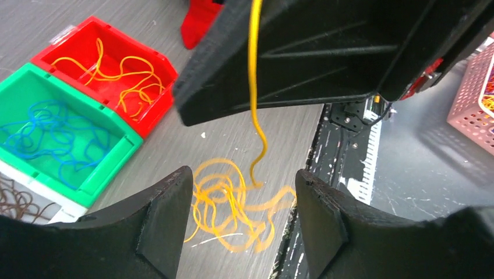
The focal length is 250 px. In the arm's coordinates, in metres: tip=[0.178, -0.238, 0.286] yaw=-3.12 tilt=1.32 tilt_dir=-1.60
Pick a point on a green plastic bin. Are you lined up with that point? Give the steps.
Green plastic bin: pixel (31, 86)
Where the gripper would land if lowered straight down: (210, 226)
Gap right in the picture: about -0.273 m
Gap up in the picture: about 0.177 m
Picture right, in the arm's axes = (cos(yaw), sin(yaw)) = (cos(-3.12), sin(-3.12)) = (-1.000, -0.022)
Picture up, in the arm's axes = (-sin(yaw), cos(yaw)) = (0.022, -1.000)
Move = gap right * picture right + gap up * picture up = -0.273 * (-1.000, -0.022) + 0.177 * (0.022, -1.000) = (0.277, -0.171) m
New position = tip + move = (0.178, -0.238) + (0.277, -0.171) = (0.455, -0.409) m
Distance to move = sqrt(0.277^2 + (-0.171)^2) = 0.326 m
Lined up (within 0.02 m)? 0.326 >= 0.02, so no
